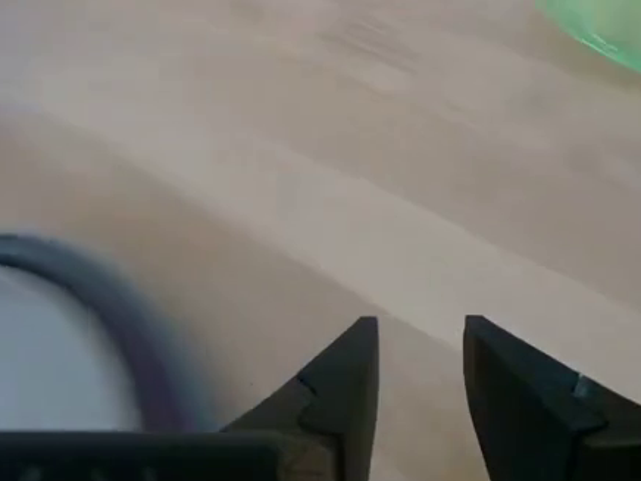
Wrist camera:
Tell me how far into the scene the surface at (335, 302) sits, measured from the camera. 0.201 metres.
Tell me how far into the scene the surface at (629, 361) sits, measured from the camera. 0.160 metres.
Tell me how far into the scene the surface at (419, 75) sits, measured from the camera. 0.240 metres.
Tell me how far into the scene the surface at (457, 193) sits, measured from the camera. 0.207 metres.
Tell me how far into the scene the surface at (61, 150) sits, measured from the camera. 0.287 metres.
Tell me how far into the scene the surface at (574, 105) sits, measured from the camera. 0.209 metres.
